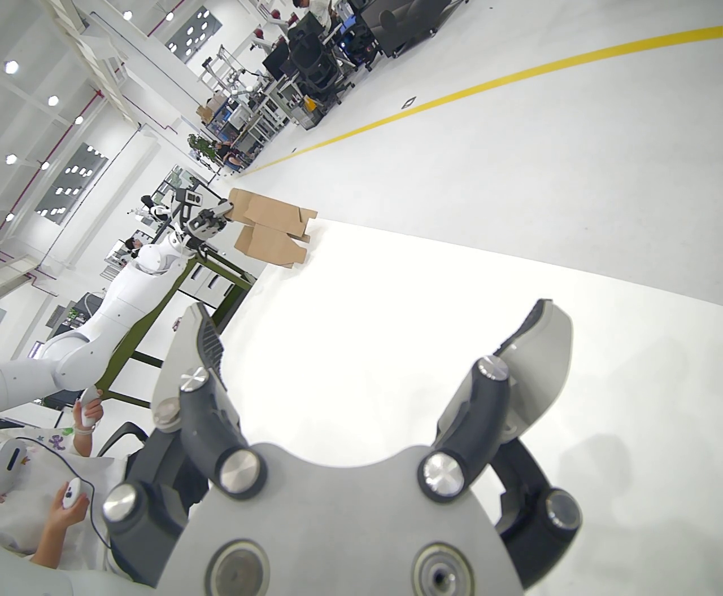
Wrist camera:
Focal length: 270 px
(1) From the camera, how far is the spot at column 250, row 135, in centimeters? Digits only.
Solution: 506.4
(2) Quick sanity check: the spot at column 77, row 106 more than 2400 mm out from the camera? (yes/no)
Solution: Yes.
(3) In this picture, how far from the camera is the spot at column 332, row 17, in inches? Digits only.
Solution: 123.0
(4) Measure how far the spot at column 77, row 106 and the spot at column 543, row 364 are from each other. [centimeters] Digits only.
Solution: 805.5
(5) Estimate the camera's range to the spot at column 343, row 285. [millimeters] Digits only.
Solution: 516
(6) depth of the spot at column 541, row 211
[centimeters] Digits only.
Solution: 100.5
